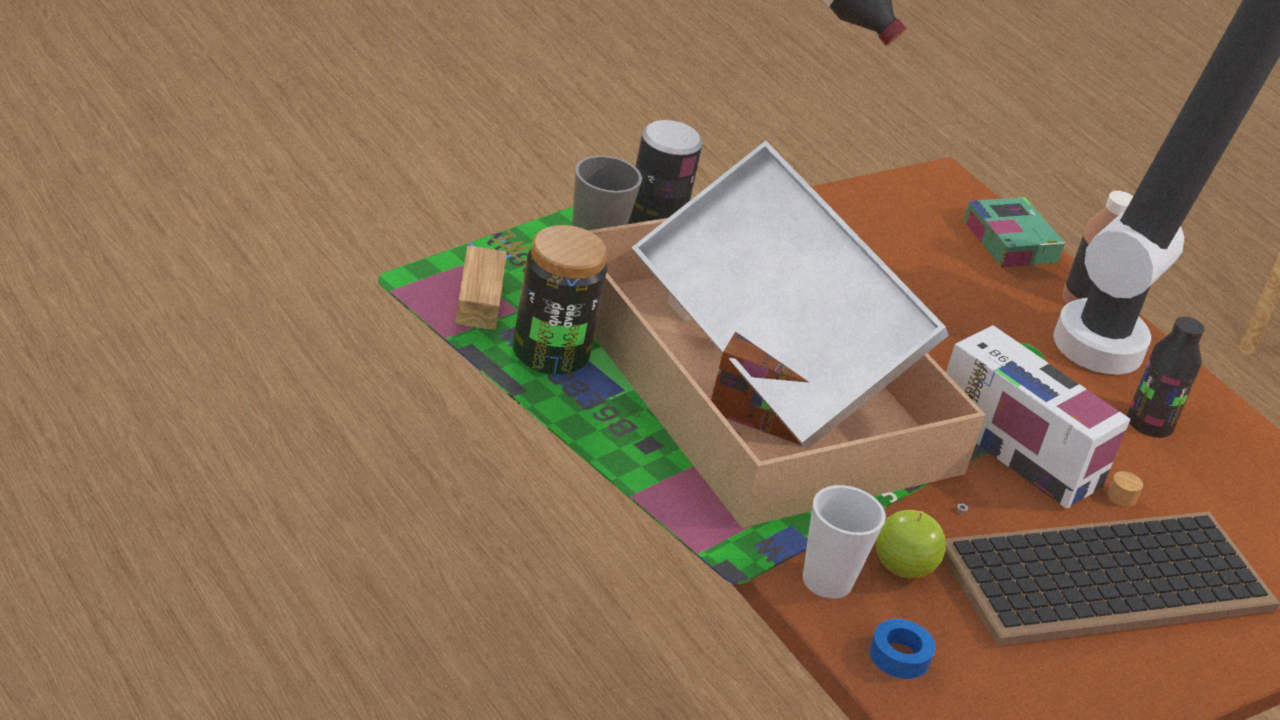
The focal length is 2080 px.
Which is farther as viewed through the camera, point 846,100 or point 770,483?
point 846,100

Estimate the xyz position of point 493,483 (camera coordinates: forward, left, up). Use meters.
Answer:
(3.015, 0.212, -0.179)

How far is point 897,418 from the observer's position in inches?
82.38

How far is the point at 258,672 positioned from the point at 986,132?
205.7 cm

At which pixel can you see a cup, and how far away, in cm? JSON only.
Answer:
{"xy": [840, 539], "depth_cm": 181.7}

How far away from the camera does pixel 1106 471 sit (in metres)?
2.047

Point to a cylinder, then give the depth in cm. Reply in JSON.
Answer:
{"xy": [1125, 489], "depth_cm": 203.9}

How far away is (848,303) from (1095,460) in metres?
0.282

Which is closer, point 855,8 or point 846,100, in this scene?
point 855,8

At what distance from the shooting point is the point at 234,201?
347.2 centimetres

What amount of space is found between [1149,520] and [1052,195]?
2017mm

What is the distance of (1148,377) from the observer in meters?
2.127

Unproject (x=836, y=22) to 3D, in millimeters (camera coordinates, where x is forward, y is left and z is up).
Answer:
(4381, -414, 710)

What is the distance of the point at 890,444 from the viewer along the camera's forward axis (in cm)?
195.4

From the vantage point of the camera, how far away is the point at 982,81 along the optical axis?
428.1cm

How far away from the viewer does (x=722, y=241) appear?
6.822 ft

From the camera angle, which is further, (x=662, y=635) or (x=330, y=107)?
(x=330, y=107)

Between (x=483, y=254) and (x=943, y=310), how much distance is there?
512 mm

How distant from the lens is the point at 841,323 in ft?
6.573
